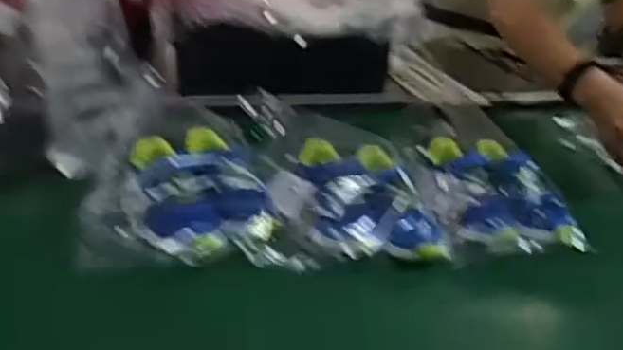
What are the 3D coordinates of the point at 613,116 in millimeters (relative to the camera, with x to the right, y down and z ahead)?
(419, -82, 948)

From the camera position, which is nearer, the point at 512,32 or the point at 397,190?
the point at 397,190

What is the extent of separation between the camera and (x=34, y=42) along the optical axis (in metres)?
0.820

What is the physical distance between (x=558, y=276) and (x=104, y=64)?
0.625 metres

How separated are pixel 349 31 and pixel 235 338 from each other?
0.506 meters

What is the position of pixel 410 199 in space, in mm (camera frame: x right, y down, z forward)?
(114, 28, 799)

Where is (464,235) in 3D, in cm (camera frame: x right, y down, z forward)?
(18.2, 7.2, 82.4)

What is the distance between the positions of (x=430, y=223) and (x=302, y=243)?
15.0 cm

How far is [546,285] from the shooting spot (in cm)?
87.6

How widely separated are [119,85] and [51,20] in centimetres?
12.2

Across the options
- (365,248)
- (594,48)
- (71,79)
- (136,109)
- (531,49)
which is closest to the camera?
(365,248)

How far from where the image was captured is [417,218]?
794mm

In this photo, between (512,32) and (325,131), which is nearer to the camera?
(325,131)

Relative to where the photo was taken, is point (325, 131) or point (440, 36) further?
point (440, 36)

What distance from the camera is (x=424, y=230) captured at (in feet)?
2.593

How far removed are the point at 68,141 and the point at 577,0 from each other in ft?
3.755

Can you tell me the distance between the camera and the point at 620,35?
1.535m

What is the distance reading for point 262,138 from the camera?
3.020 ft

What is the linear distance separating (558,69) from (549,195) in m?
0.237

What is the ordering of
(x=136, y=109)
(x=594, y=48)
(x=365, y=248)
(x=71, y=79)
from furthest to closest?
(x=594, y=48), (x=136, y=109), (x=71, y=79), (x=365, y=248)

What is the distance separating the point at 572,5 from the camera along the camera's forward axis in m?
1.496

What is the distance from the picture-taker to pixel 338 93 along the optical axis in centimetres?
117.5

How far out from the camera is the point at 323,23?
1060mm
